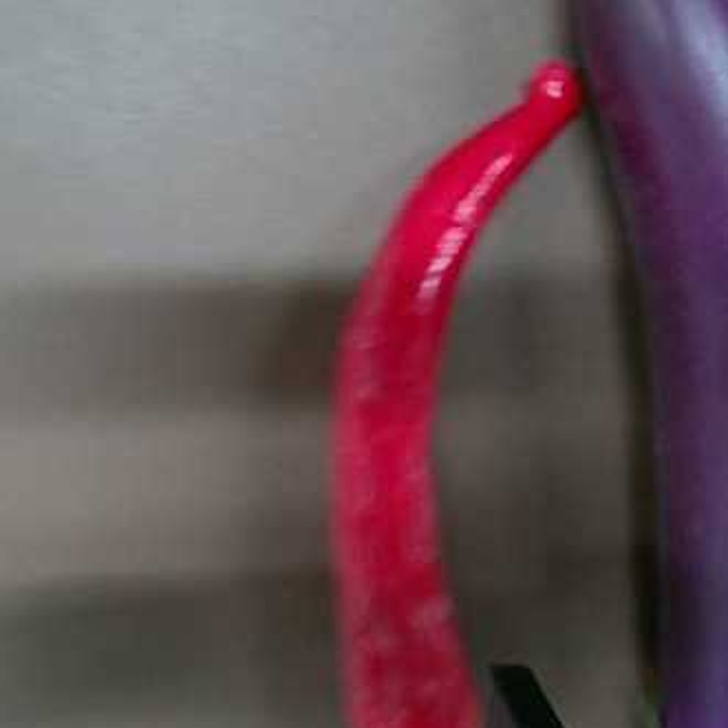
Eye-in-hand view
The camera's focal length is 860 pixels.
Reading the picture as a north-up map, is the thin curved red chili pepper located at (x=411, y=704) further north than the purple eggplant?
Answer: No
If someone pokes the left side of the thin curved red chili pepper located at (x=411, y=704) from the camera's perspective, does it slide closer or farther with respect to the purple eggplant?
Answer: Closer
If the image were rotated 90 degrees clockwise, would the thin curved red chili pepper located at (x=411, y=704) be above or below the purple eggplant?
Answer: Above
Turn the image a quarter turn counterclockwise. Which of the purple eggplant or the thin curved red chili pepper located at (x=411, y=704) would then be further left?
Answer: The purple eggplant
